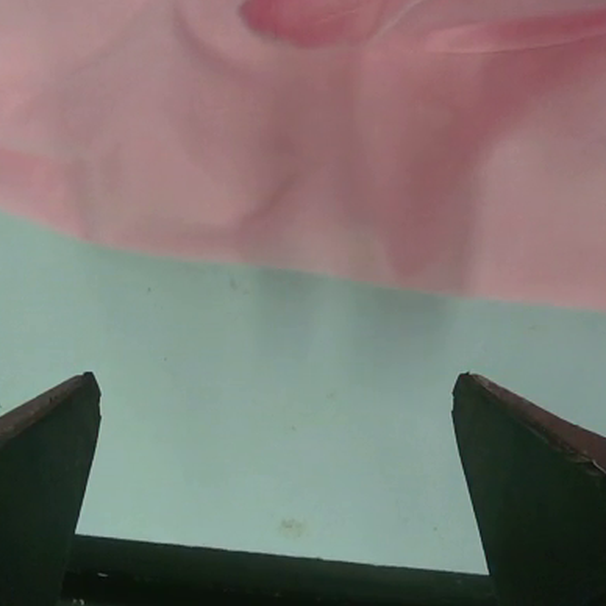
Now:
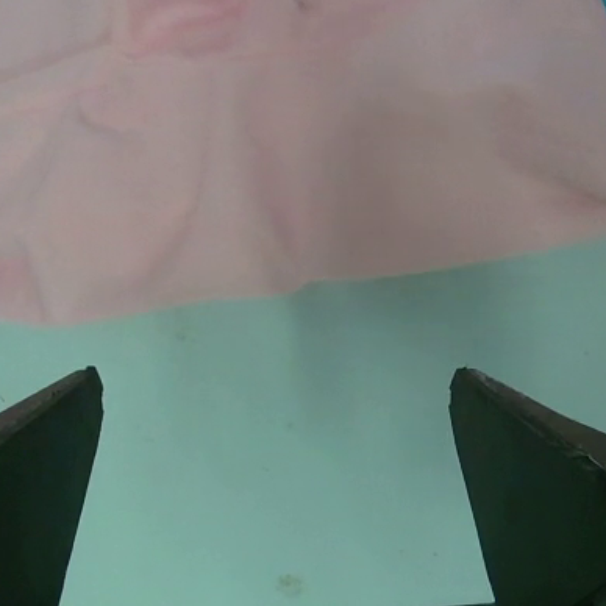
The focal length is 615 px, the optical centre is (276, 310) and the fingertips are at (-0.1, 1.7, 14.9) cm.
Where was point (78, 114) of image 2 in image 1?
[176, 17]
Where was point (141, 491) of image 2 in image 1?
[158, 420]
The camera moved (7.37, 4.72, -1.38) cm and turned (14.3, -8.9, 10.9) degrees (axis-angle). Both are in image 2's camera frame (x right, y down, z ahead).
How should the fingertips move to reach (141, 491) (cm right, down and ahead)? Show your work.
In image 1: (158, 420)
Lens distortion: small
Corrected for the turn = (158, 420) rotated by (-14.3, 8.9, -10.9) degrees = (289, 599)
Shift in x = 289 - 141 = 148 px
Pixels from centre = 289 - 276 = 13 px
Depth = (focal length * move right - pixels from centre * move ahead) / shift = (615 * 7.37 - 13 * (-1.38)) / 148 = (4532.55 - (-17.94)) / 148 = 4550.49 / 148 = 30.7 cm
Right of the camera = (x - centre x) * depth / focal length = (141 - 276) * 30.7 / 615 = -6.7 cm
Down from the camera = (y - centre y) * depth / focal length = (491 - 310) * 30.7 / 615 = 9.0 cm
From the fingertips = (right, down, depth) - fingertips = (-6.7, 9.0, 30.7) - (-0.1, 1.7, 14.9) = (-6.6, 7.3, 15.8) cm
Would closing now pinch that exact spot? no
